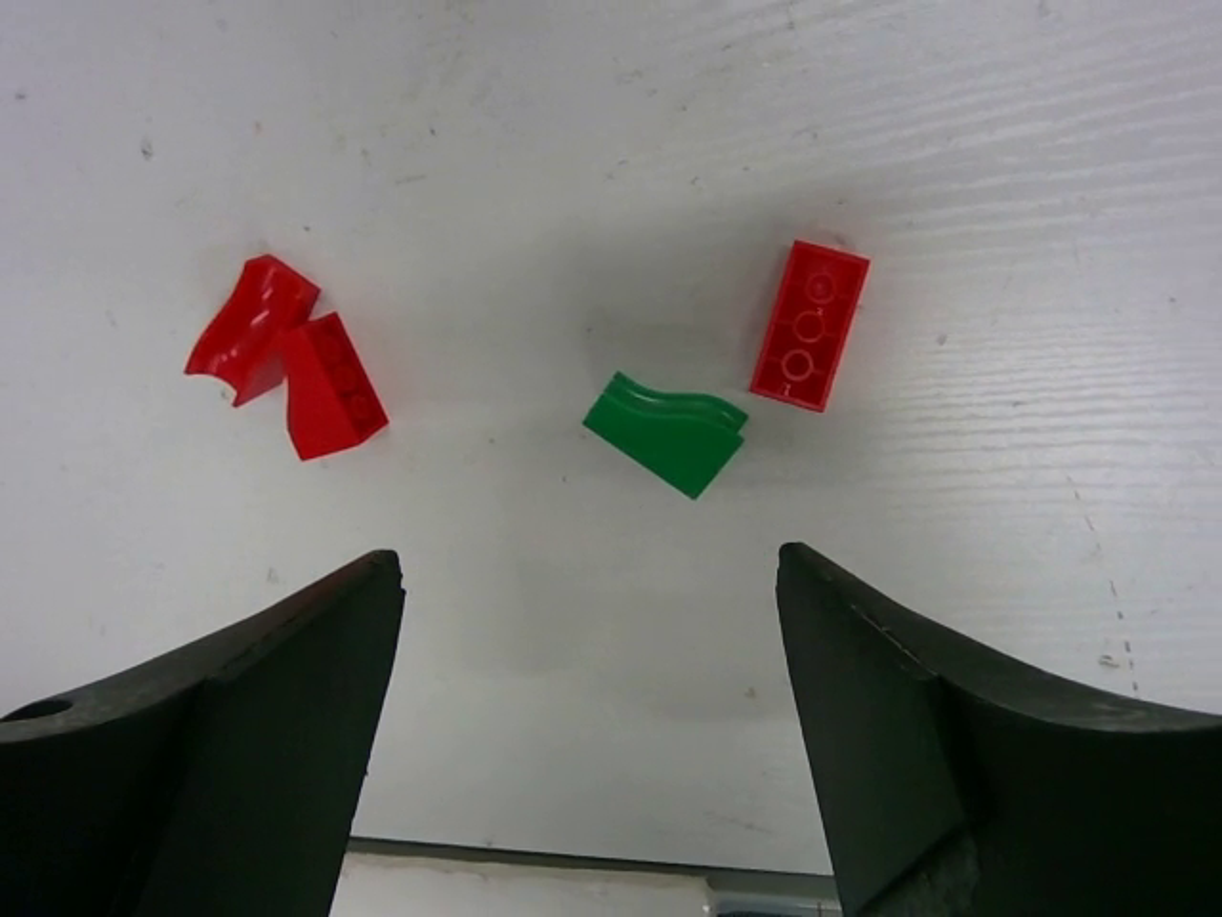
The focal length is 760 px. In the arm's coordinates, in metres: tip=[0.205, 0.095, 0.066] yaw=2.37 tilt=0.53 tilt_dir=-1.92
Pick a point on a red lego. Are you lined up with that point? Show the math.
Red lego: pixel (825, 277)
Going straight down, the gripper lands at: (636, 473)
Offset right in the image ≈ 0.041 m
Offset up in the image ≈ 0.051 m
Image right, in the arm's axes = (cos(yaw), sin(yaw)) = (cos(2.37), sin(2.37)) = (-0.717, 0.697)
Image up, in the arm's axes = (-sin(yaw), cos(yaw)) = (-0.697, -0.717)
Move = offset right × image right + offset up × image up = 0.041 × (-0.717, 0.697) + 0.051 × (-0.697, -0.717) = (-0.065, -0.008) m
New position = tip + move = (0.205, 0.095) + (-0.065, -0.008) = (0.140, 0.087) m
Length of the move = √((-0.065)² + (-0.008)²) = 0.065 m
Lined up (within 0.02 m)? 0.065 ≥ 0.02, so no
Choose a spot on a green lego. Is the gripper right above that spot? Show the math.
Green lego: pixel (684, 438)
Going straight down, the gripper lands at: (636, 473)
Offset right in the image ≈ 0.014 m
Offset up in the image ≈ 0.016 m
Image right, in the arm's axes = (cos(yaw), sin(yaw)) = (cos(2.37), sin(2.37)) = (-0.717, 0.697)
Image up, in the arm's axes = (-sin(yaw), cos(yaw)) = (-0.697, -0.717)
Move = offset right × image right + offset up × image up = 0.014 × (-0.717, 0.697) + 0.016 × (-0.697, -0.717) = (-0.021, -0.002) m
New position = tip + move = (0.205, 0.095) + (-0.021, -0.002) = (0.184, 0.093) m
Length of the move = √((-0.021)² + (-0.002)²) = 0.021 m
Lined up (within 0.02 m)? 0.021 ≥ 0.02, so no
